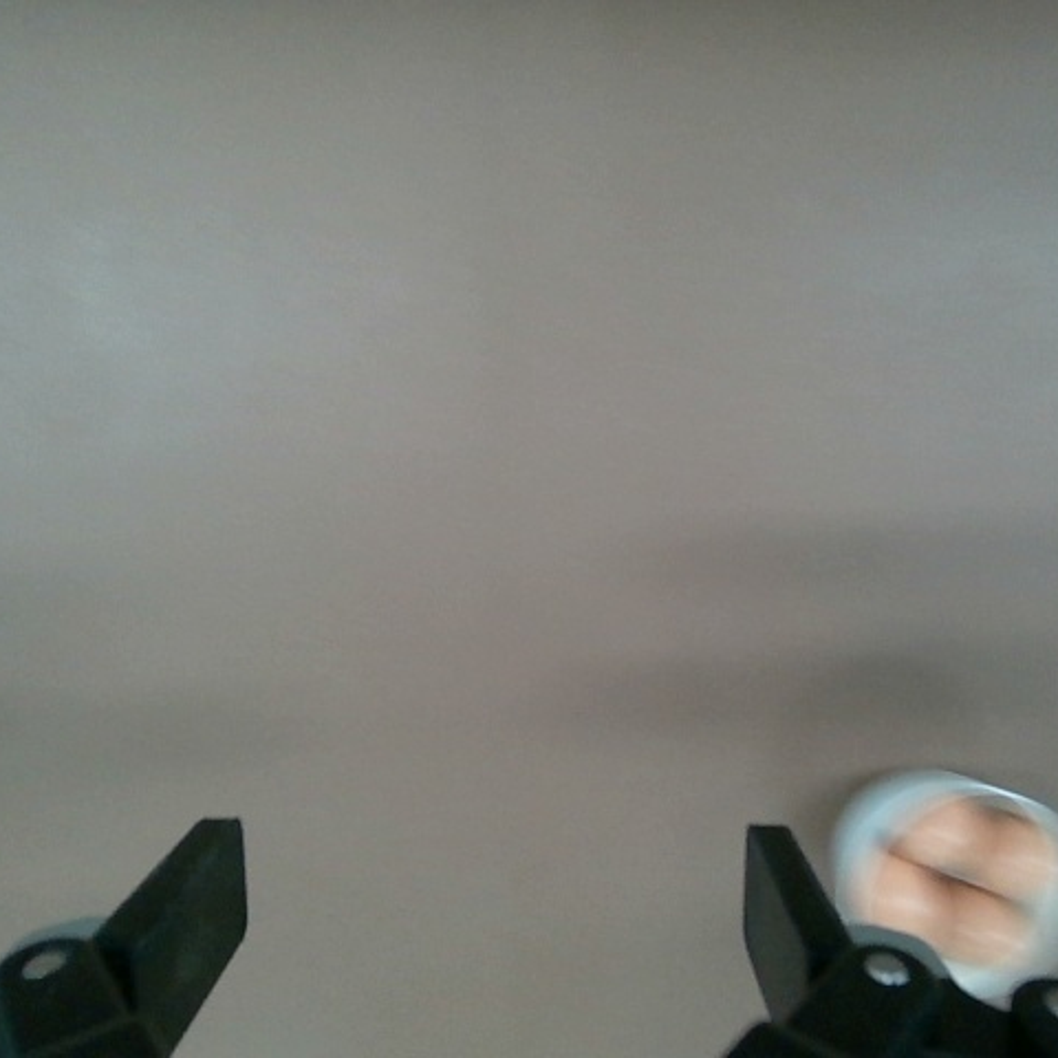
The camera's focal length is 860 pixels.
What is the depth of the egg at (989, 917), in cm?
44.8
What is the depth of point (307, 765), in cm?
46.9
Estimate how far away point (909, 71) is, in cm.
42.5
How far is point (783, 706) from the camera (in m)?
0.475
